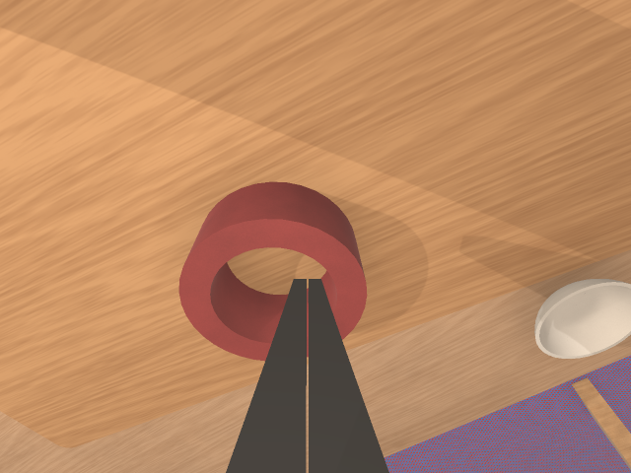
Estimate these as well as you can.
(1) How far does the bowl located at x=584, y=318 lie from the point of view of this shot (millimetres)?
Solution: 297 mm
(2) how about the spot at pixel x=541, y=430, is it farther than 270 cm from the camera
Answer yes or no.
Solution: no
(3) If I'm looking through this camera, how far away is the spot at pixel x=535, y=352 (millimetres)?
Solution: 325 mm
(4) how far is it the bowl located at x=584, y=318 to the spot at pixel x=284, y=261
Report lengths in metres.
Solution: 0.25 m
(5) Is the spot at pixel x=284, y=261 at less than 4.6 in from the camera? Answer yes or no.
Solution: no
